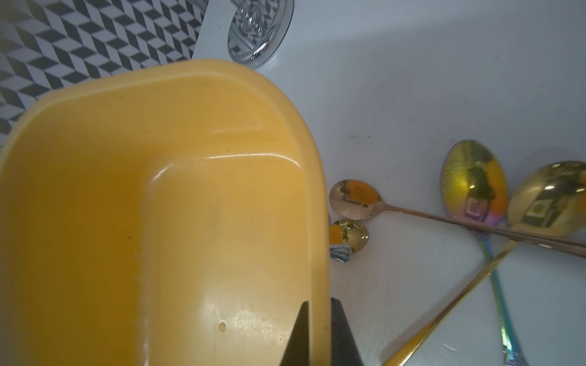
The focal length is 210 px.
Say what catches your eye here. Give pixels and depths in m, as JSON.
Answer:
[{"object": "rose spoon", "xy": [353, 199], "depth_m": 0.214}, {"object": "iridescent spoon", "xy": [474, 183], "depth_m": 0.163}, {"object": "gold spoon", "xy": [549, 199], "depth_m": 0.142}]

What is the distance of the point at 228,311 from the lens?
13.4 centimetres

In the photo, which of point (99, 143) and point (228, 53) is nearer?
point (99, 143)

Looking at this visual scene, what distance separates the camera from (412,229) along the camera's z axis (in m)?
0.191

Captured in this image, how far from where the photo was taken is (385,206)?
0.675 feet

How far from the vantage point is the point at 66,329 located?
11.4 centimetres

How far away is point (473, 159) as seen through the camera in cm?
16.8

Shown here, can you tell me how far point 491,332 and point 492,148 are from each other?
13.4 cm

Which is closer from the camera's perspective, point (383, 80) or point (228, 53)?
point (383, 80)

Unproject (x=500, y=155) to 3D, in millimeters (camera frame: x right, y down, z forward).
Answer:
(157, -28, 169)

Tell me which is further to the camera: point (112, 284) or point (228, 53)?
point (228, 53)

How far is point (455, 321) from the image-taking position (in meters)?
0.162

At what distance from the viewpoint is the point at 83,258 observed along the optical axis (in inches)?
4.62

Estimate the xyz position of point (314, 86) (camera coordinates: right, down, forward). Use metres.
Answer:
(0.009, -0.138, 0.286)

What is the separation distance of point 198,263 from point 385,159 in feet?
0.626

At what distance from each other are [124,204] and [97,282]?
0.045m

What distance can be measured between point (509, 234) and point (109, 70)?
0.745 meters

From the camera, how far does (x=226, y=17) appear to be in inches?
18.19
